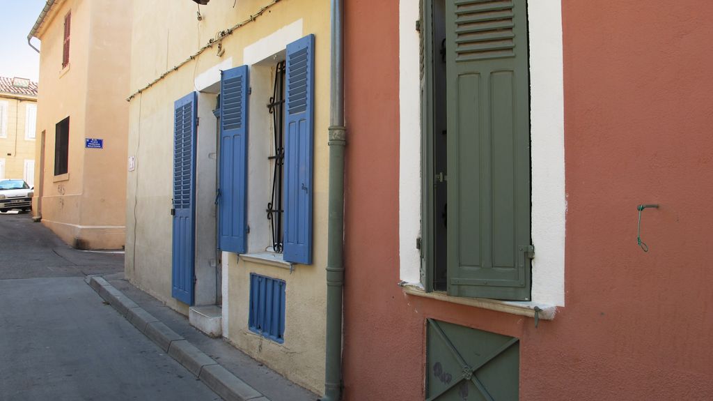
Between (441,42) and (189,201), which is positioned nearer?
(441,42)

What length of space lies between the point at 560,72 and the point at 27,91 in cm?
3296

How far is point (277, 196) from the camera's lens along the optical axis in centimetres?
605

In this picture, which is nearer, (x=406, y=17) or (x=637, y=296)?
(x=637, y=296)

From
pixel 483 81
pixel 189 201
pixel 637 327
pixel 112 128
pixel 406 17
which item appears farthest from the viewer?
pixel 112 128

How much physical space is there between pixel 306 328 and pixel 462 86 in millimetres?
2665

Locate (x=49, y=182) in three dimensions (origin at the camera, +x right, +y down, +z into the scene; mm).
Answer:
(-10507, -619, 19203)

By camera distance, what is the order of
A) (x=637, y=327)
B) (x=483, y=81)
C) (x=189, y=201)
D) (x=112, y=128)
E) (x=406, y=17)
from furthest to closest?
(x=112, y=128), (x=189, y=201), (x=406, y=17), (x=483, y=81), (x=637, y=327)

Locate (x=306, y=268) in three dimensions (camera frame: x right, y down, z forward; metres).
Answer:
(-0.44, 0.60, 5.00)

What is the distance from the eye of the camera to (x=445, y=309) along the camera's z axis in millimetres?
3666

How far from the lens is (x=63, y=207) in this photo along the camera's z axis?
1725cm

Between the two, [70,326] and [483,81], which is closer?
[483,81]

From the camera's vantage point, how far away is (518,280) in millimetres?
3182

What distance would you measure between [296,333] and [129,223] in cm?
640

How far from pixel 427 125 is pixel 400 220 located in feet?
2.46

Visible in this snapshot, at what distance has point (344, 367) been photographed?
456 cm

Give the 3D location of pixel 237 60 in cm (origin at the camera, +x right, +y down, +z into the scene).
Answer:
(-136, -160, 642)

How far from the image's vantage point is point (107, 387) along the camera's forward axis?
521 centimetres

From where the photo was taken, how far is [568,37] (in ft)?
9.93

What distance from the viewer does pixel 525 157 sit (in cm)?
318

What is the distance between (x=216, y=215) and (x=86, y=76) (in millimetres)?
10761

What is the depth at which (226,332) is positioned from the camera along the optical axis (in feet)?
21.3

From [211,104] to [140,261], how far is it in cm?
362
